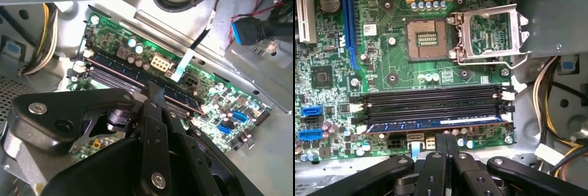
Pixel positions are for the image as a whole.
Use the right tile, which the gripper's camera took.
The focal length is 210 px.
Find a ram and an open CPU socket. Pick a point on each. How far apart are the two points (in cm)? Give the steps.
Ram: pixel (435, 123), depth ≈ 20.1 cm
Open CPU socket: pixel (425, 41), depth ≈ 21.5 cm
Gap in the image plane ≈ 8.2 cm
Depth gap = 21.5 - 20.1 = 1.4 cm
Straight-line distance = sqrt(gap in the image plane^2 + depth gap^2) = sqrt(8.2^2 + 1.4^2) = 8.3 cm
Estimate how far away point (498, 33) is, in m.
0.219
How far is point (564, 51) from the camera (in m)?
0.149
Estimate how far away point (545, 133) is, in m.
0.221
